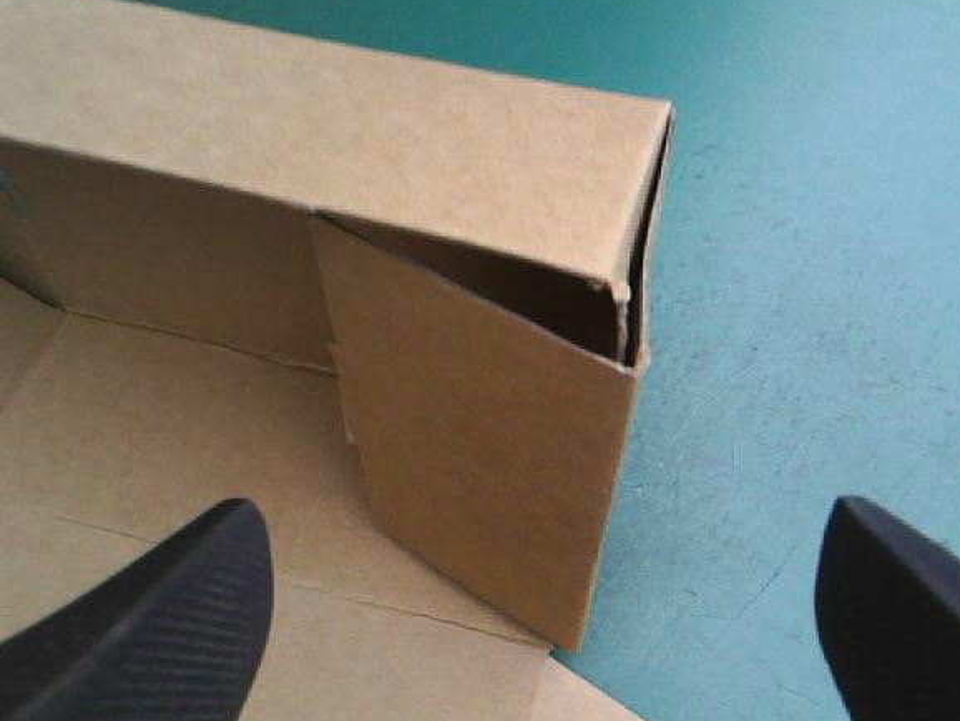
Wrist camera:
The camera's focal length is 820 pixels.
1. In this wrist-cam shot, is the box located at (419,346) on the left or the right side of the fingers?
left
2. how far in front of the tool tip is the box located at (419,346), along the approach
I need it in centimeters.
10.7
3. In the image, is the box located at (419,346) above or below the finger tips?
above
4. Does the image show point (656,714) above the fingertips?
no
